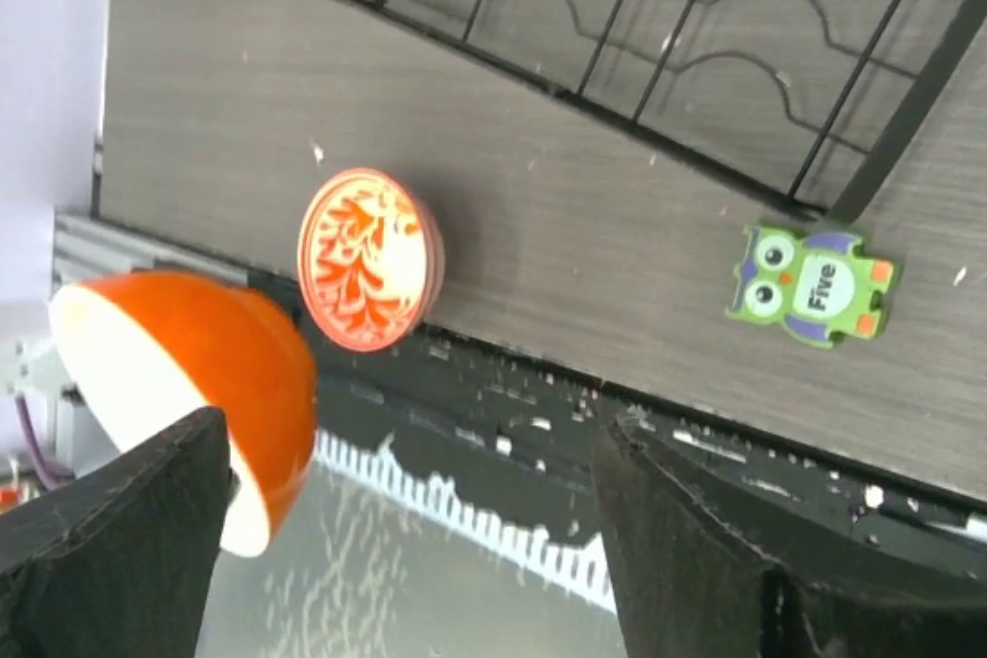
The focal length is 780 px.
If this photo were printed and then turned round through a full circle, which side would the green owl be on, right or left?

right

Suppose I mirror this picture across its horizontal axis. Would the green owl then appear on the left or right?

right

